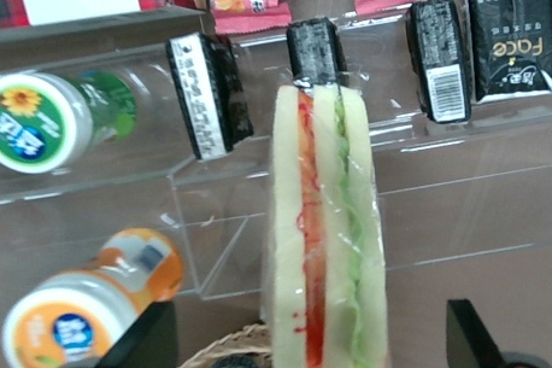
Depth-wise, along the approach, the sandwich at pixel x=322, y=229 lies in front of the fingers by 5.6 centimeters.
